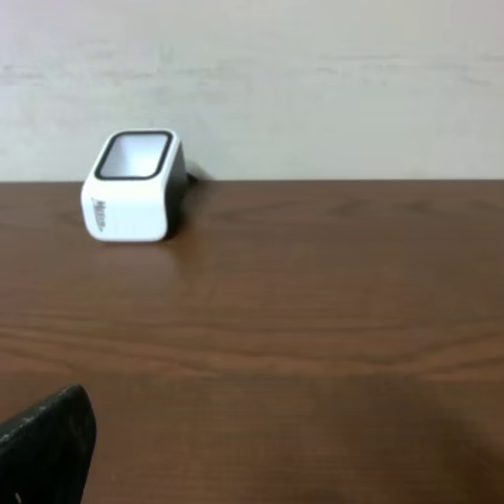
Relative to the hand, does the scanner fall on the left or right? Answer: left
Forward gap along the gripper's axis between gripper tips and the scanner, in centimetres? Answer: 36 cm
